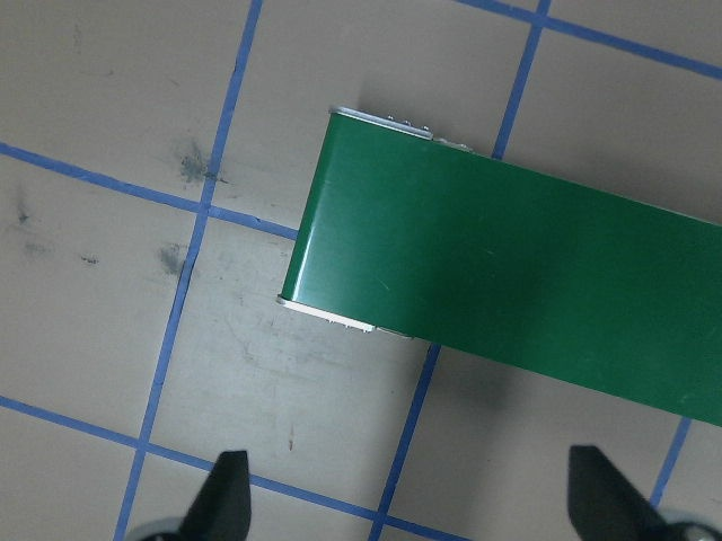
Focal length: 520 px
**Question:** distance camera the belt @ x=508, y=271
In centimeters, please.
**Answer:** 40.3 cm

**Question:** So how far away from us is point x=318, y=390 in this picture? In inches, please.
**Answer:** 19.4 in

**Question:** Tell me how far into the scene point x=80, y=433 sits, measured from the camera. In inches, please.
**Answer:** 20.0 in

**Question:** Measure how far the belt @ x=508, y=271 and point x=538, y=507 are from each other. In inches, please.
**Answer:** 9.8 in

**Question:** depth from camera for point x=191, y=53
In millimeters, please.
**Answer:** 467 mm

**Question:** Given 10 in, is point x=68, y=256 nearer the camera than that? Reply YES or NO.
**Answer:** NO

